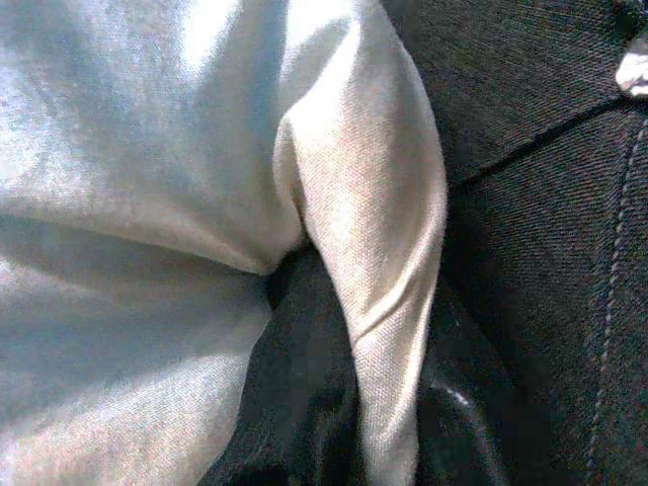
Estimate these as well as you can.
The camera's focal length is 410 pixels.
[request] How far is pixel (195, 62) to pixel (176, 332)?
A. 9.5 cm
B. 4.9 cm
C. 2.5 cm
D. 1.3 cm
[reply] B
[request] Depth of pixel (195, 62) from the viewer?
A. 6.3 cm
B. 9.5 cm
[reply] A
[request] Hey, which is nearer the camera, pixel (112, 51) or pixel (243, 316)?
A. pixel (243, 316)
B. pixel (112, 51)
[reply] B
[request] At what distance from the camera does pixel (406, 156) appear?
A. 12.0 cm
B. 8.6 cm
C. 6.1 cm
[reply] C
